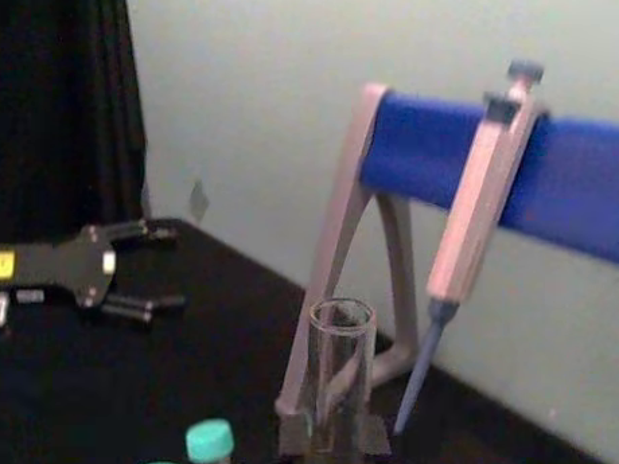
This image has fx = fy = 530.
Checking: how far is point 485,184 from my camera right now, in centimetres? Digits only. 29.2
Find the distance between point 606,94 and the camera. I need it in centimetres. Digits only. 37.2
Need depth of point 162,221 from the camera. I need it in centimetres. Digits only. 93.9
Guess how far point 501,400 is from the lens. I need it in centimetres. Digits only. 48.0
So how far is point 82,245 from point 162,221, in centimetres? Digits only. 52.9
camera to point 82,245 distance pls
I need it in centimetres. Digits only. 41.7
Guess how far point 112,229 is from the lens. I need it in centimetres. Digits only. 44.5
